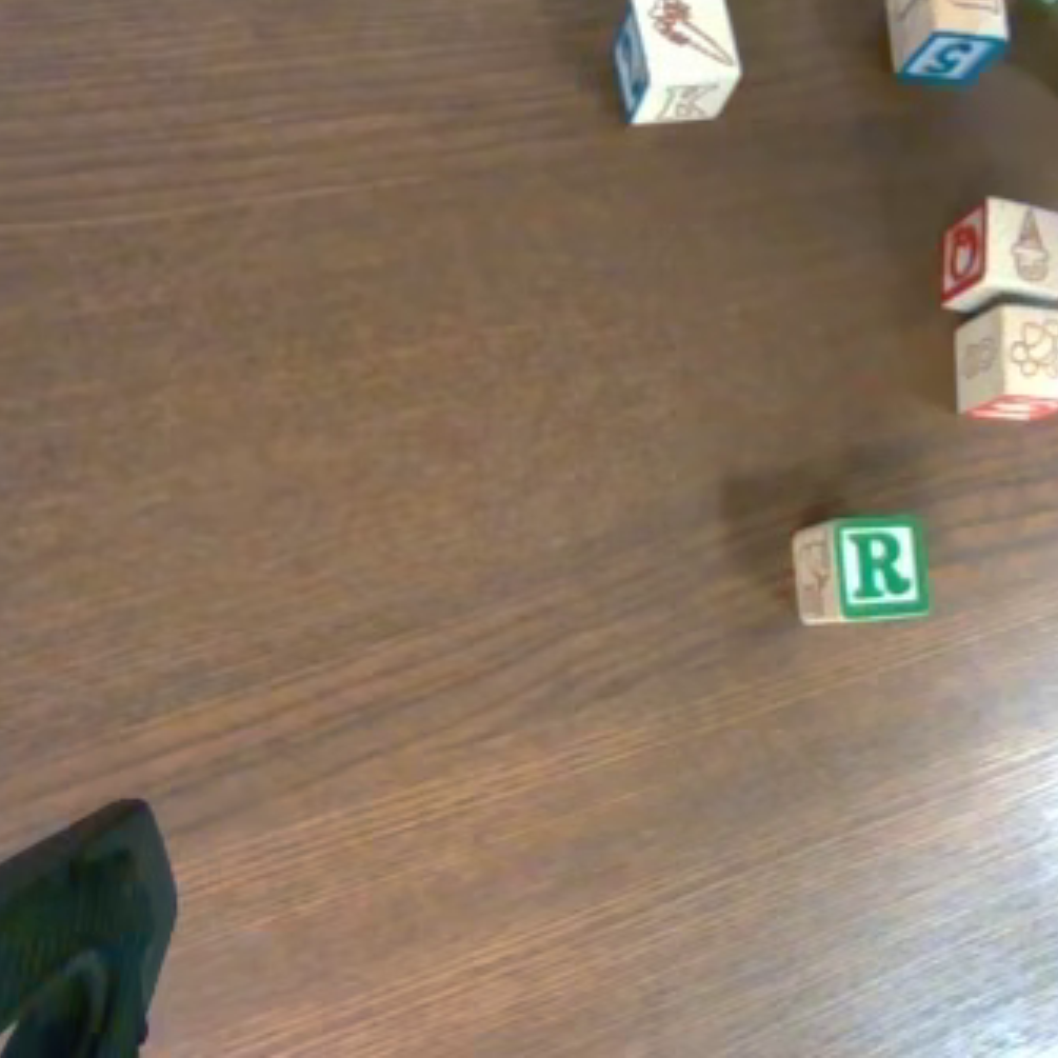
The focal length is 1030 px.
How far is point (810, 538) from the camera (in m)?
0.319
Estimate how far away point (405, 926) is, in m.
0.283
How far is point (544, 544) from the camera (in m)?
0.310
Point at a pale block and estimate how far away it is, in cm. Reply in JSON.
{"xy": [680, 74], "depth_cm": 31.6}
